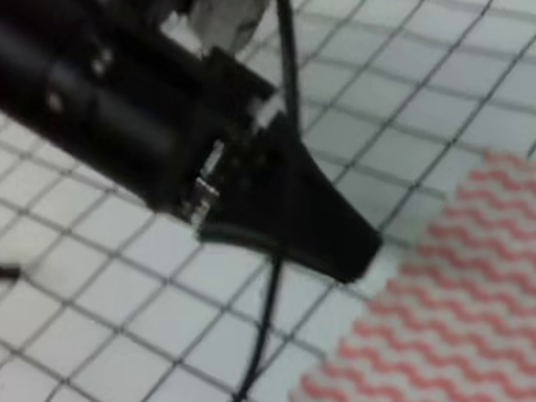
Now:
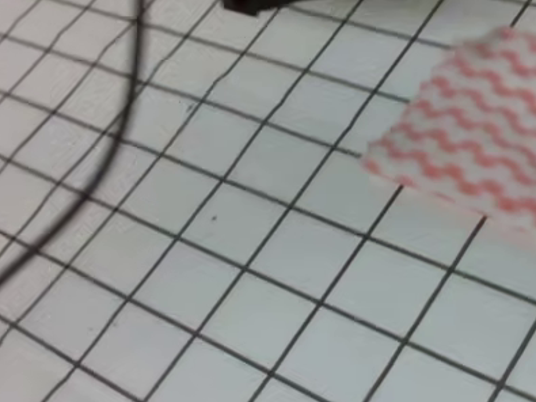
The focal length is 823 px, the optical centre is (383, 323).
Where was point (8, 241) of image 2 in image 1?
[64, 304]
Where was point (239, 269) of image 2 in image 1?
[285, 340]
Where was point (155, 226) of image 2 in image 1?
[205, 296]
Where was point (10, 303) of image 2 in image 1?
[63, 362]
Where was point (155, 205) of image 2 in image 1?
[206, 277]
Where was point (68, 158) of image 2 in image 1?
[125, 230]
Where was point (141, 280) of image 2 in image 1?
[191, 346]
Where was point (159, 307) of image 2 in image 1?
[207, 372]
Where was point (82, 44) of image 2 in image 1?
hidden
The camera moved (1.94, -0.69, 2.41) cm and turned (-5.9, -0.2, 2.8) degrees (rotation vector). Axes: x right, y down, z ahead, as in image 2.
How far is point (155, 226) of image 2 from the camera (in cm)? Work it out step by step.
In image 1: (205, 296)
Lens distortion: small
With the camera's turn undone = (205, 296) rotated by (5.9, 0.2, -2.8) degrees = (203, 219)
Shift in x = 203 - 155 = 48 px
Pixels from centre = 203 - 383 = -180 px
Depth = (focal length · move right - pixels from centre · move ahead) / shift = (823 · 1.94 - (-180) · 2.41) / 48 = (1596.62 - (-433.8)) / 48 = 2030.42 / 48 = 42.3 cm
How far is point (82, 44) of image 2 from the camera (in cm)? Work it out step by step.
In image 1: hidden, so can't triangulate
Depth by eye ≈ 52.9 cm
